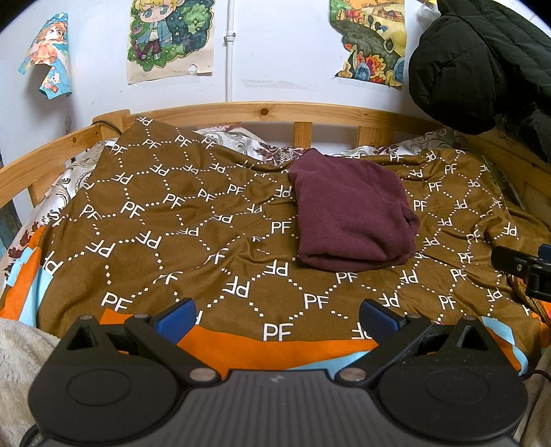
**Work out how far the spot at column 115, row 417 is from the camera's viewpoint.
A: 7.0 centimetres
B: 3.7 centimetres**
B: 3.7 centimetres

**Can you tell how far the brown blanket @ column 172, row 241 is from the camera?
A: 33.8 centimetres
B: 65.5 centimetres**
A: 33.8 centimetres

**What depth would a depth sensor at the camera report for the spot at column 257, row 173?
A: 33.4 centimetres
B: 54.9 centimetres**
B: 54.9 centimetres

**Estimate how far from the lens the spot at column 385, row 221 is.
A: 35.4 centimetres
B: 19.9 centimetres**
A: 35.4 centimetres

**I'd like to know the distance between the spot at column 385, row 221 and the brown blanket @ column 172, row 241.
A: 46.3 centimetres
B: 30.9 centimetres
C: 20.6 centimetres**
B: 30.9 centimetres

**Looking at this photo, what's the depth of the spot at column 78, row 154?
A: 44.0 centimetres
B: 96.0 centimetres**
A: 44.0 centimetres

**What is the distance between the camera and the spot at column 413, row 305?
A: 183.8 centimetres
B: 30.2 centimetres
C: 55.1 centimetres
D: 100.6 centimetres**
B: 30.2 centimetres

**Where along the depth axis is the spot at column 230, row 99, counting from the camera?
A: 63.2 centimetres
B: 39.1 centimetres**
A: 63.2 centimetres

